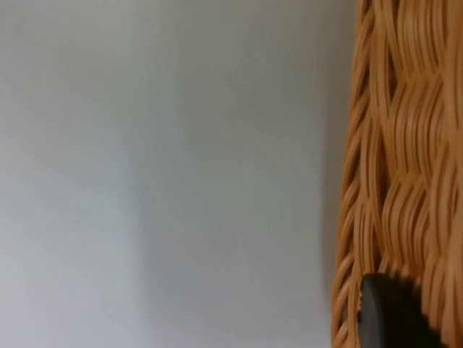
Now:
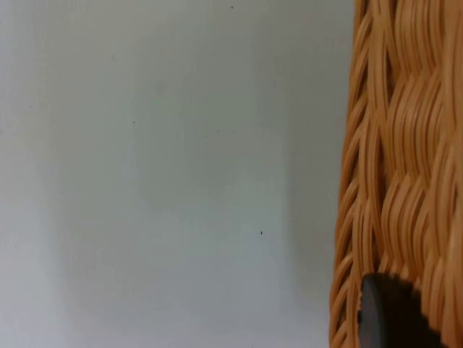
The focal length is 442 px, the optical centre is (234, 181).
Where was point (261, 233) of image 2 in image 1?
hidden
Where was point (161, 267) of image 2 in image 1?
out of view
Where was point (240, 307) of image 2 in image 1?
out of view
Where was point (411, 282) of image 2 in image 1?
moved
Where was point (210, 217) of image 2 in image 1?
hidden
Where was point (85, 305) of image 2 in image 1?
out of view
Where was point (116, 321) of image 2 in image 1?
out of view
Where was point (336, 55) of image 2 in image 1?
out of view
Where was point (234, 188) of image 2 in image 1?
hidden
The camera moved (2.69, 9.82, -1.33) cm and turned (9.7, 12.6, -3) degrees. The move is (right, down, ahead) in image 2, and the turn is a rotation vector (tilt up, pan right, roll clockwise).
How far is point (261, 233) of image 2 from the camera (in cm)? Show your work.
Same point in image 1: hidden, so can't triangulate
Depth ≈ 27.5 cm
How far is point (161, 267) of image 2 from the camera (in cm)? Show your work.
Same point in image 1: out of view, so can't triangulate
Depth ≈ 24.8 cm
